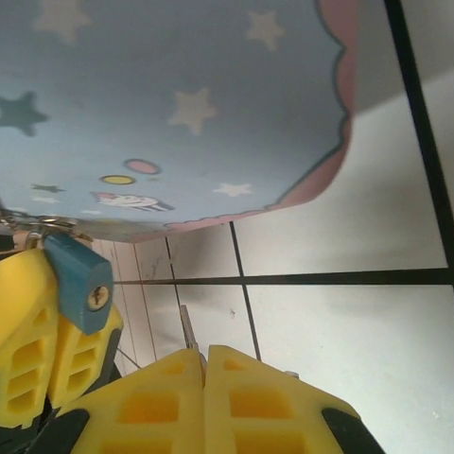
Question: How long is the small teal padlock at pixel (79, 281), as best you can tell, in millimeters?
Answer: 31 millimeters

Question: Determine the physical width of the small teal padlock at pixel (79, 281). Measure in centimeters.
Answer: 1.7 centimeters

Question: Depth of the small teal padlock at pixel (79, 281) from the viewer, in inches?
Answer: 4.2 inches

